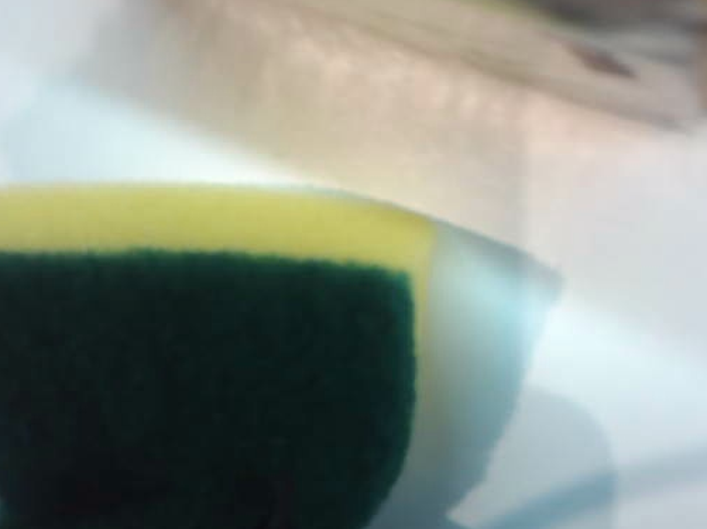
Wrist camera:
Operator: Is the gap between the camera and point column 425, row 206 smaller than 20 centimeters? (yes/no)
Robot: Yes
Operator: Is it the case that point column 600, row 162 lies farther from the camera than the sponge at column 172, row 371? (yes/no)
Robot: No
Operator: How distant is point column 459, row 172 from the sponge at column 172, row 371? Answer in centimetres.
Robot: 5.2 centimeters
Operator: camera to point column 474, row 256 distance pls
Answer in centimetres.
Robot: 8.6 centimeters
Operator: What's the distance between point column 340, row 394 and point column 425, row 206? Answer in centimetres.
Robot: 3.0 centimeters
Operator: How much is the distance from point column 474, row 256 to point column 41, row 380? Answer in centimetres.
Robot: 6.8 centimeters
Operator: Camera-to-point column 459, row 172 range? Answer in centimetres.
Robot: 8.5 centimeters
